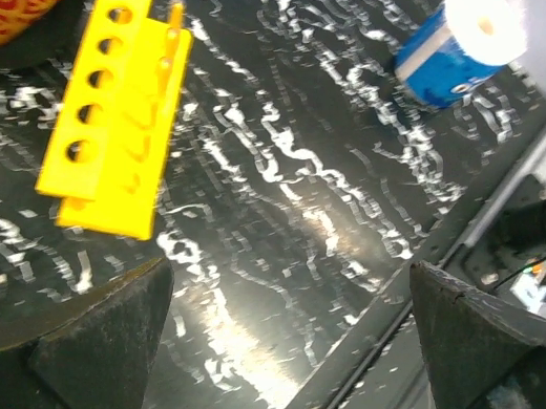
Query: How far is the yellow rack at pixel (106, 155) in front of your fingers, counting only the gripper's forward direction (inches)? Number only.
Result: 6
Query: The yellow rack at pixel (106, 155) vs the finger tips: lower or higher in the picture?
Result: higher
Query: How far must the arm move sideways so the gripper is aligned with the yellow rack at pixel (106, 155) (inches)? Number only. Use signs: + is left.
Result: 5
